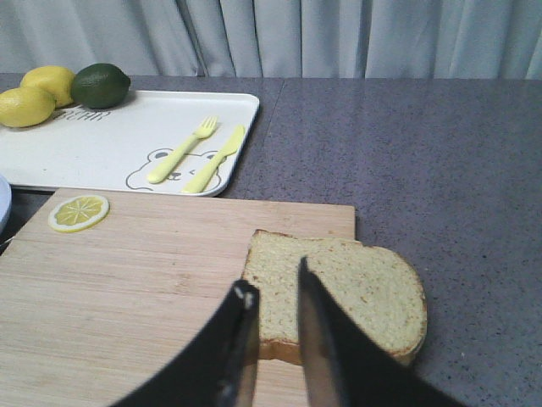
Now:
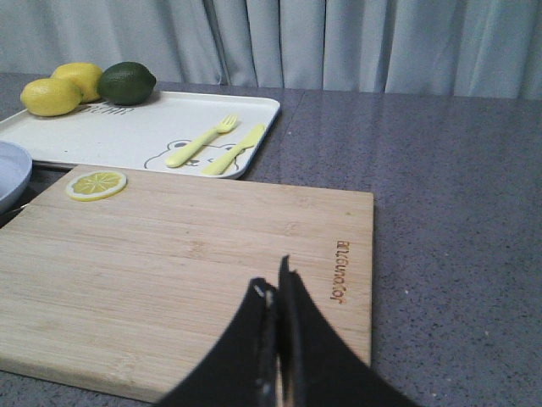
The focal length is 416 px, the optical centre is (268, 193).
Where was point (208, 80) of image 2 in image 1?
[185, 72]
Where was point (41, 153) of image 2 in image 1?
[19, 173]
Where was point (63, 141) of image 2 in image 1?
[40, 157]
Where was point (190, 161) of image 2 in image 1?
[171, 174]
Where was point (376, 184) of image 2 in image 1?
[357, 191]
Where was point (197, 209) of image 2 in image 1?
[182, 236]
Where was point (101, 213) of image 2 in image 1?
[86, 246]
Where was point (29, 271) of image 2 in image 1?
[20, 319]
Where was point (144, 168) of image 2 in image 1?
[125, 187]
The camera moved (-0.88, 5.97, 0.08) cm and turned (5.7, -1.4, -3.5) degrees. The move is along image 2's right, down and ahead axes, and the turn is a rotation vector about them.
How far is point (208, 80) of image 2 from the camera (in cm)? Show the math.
Same point in image 1: (185, 72)
Lens distortion: small
Corrected for the turn = (185, 72) rotated by (-5.7, 1.4, 3.5) degrees = (203, 112)
Shift in y = 112 - 80 = 32 px
Pixels from centre = 112 - 193 = -81 px
Depth = (focal length * move down - pixels from centre * move ahead) / shift = (416 * 5.97 - (-81) * 0.08) / 32 = (2483.52 - (-6.48)) / 32 = 2490 / 32 = 77.8 cm
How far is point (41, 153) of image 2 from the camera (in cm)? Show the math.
Same point in image 1: (19, 173)
Lens distortion: small
Corrected for the turn = (19, 173) rotated by (-5.7, 1.4, 3.5) degrees = (33, 200)
Shift in y = 200 - 153 = 47 px
Pixels from centre = 200 - 193 = 7 px
Depth = (focal length * move down - pixels from centre * move ahead) / shift = (416 * 5.97 - 7 * 0.08) / 47 = (2483.52 - 0.56) / 47 = 2482.96 / 47 = 52.8 cm
